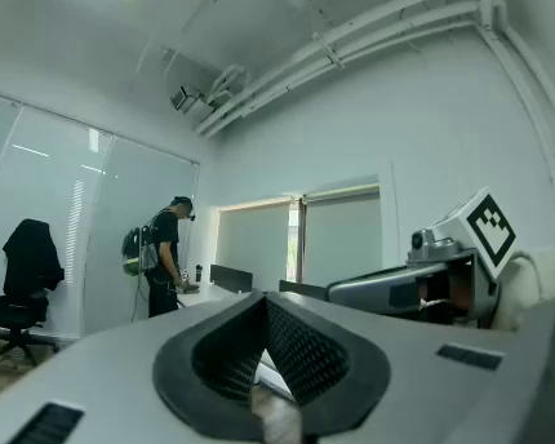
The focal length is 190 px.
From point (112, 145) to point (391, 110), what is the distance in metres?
2.887

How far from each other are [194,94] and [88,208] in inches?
79.54

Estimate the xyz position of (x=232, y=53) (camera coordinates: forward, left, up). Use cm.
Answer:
(202.7, 58.1, 226.8)

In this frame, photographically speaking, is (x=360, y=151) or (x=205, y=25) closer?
(x=360, y=151)

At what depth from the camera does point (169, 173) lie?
7.643 ft

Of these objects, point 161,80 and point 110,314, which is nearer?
point 110,314

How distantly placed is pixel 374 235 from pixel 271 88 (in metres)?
1.695

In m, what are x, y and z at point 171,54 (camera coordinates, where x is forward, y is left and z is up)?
(2.019, 1.556, 2.445)

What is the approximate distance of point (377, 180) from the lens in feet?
4.303

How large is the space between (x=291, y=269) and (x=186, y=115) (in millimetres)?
2640

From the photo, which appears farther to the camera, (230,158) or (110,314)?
(230,158)

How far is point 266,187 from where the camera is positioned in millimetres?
1997

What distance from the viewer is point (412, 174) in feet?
3.571

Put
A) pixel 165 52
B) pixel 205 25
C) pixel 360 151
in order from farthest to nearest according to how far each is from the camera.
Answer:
pixel 165 52 > pixel 205 25 > pixel 360 151

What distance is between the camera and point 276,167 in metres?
1.940

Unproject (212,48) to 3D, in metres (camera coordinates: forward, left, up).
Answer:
(1.955, 0.865, 2.346)

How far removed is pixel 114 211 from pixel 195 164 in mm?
1280

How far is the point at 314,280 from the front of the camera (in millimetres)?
1644

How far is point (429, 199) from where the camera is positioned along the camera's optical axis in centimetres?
100.5

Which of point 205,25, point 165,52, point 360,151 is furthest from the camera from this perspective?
point 165,52

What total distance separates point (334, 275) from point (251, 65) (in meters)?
2.799

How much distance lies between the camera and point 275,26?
1.609m

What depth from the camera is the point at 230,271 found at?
2046 mm
